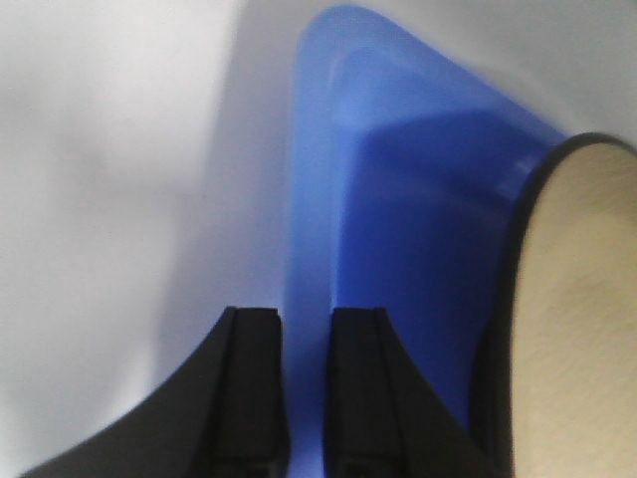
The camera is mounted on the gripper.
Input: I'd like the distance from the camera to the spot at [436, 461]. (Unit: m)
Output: 0.065
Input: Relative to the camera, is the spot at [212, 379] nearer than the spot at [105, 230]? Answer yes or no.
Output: yes
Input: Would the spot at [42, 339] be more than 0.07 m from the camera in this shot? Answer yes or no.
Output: yes
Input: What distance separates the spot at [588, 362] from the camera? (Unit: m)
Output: 0.186
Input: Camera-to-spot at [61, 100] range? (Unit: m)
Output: 0.147
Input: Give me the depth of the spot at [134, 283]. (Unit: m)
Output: 0.154
